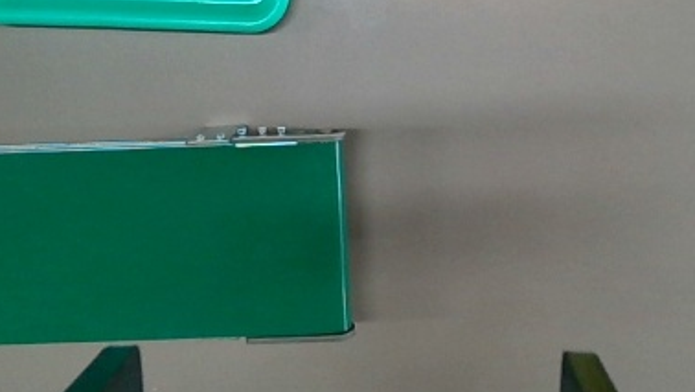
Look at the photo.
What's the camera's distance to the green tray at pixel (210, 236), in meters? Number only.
0.529
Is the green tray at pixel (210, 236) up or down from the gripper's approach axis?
down
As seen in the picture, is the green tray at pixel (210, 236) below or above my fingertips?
above
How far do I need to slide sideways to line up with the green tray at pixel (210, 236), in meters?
left 0.131
